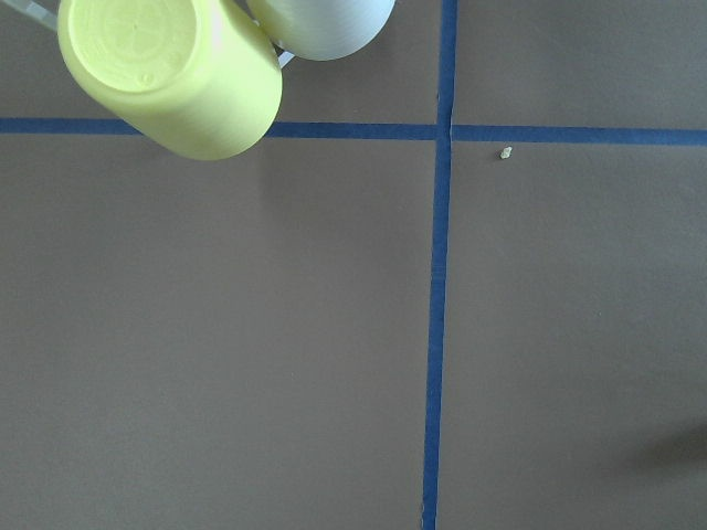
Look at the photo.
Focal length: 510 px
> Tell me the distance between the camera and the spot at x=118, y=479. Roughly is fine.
roughly 0.36 m
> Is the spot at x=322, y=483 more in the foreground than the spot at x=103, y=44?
no
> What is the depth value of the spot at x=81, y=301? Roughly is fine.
roughly 0.34 m
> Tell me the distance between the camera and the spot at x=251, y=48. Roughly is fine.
roughly 0.20 m
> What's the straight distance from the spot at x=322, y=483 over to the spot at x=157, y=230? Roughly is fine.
roughly 0.20 m
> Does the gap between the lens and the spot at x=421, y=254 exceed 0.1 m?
yes
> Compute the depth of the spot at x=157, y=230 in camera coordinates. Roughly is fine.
roughly 0.34 m
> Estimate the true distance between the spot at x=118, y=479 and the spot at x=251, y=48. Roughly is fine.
roughly 0.31 m
